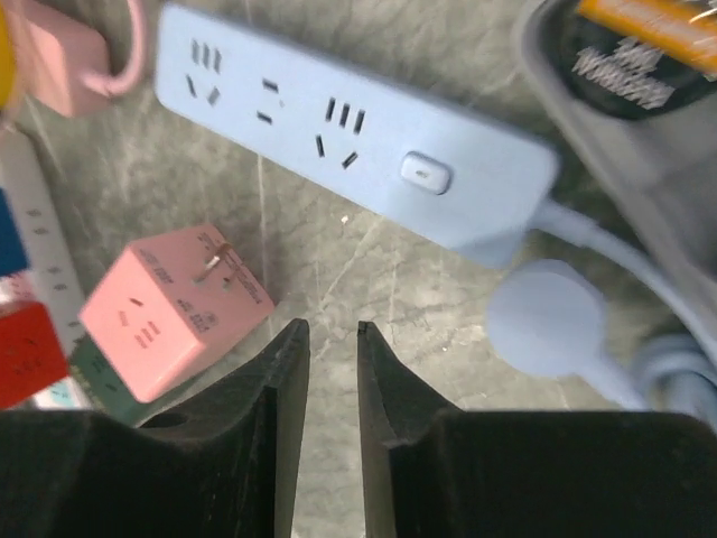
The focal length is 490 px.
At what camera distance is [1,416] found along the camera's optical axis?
0.033 m

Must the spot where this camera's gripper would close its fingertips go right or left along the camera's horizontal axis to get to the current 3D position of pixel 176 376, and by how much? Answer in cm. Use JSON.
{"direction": "left", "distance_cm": 7.7}

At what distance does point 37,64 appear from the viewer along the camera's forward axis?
25.1cm

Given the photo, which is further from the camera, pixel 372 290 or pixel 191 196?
pixel 191 196

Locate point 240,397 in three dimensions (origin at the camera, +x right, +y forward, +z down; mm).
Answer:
(-21, 84, 22)

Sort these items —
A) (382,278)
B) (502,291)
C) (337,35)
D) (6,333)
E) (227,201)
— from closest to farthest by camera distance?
(502,291) < (337,35) < (382,278) < (227,201) < (6,333)

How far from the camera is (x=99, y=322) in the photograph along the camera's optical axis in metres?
0.233

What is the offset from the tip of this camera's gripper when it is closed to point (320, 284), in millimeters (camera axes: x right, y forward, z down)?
(-10, 92, -11)

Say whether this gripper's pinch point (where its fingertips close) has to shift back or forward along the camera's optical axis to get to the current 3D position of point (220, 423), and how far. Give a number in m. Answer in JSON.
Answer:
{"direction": "back", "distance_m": 0.080}

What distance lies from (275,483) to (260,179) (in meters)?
0.177

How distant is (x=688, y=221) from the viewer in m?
0.155

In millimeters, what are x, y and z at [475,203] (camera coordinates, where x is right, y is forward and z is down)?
(39, 162, -22)

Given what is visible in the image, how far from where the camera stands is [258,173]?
239 millimetres

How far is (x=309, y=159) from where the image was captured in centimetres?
18.8

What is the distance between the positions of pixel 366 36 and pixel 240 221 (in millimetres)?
115

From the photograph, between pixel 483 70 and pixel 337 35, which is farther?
pixel 337 35

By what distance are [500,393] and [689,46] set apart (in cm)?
14.2

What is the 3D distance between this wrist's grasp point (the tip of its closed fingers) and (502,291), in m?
0.057

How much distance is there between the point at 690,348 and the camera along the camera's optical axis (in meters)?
0.154

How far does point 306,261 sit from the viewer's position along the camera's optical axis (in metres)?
0.242

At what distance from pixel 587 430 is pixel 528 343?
0.130 metres

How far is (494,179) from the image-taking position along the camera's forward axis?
157 millimetres

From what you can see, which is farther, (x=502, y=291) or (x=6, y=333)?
(x=6, y=333)

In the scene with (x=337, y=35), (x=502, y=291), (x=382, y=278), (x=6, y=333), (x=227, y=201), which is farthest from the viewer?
(x=6, y=333)

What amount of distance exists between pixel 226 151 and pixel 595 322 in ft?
0.609

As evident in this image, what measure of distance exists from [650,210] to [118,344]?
0.231 metres

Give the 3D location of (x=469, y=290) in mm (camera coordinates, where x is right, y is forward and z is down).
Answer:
(46, 202, 9)
